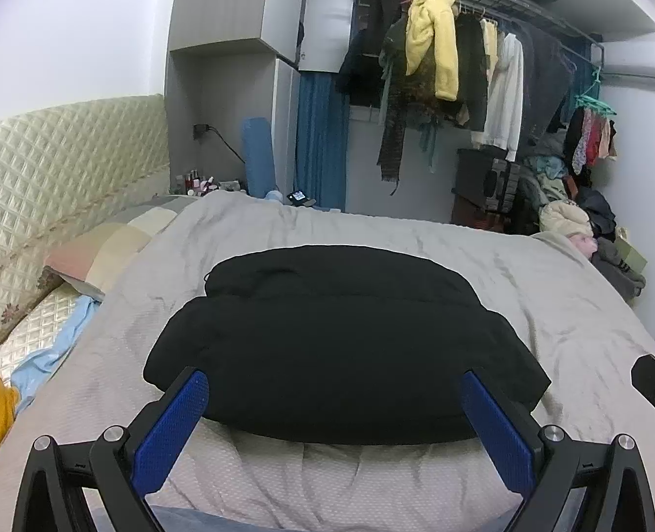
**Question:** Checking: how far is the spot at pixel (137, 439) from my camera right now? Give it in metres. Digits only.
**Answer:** 0.061

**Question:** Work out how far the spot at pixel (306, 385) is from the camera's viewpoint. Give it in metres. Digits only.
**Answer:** 0.299

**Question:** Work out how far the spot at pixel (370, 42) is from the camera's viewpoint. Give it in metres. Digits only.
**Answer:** 1.319

